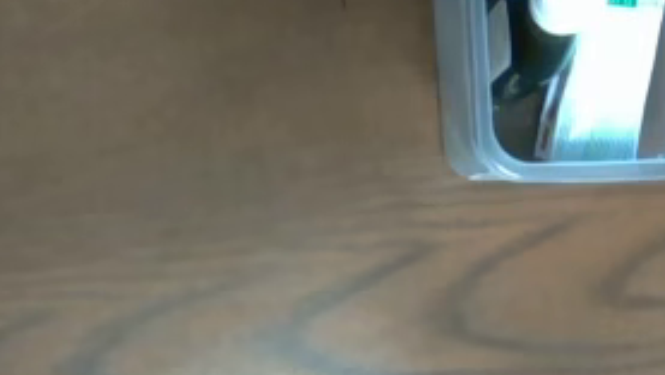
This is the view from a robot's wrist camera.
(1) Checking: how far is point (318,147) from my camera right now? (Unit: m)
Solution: Around 0.446 m.
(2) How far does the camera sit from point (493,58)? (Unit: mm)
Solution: 428 mm.
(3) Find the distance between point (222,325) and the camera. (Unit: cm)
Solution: Looks like 42.8 cm.
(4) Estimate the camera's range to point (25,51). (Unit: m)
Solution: Around 0.434 m.
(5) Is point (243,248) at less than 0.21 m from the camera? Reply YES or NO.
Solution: NO.
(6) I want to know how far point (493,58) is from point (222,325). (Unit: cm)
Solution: roughly 20.6 cm
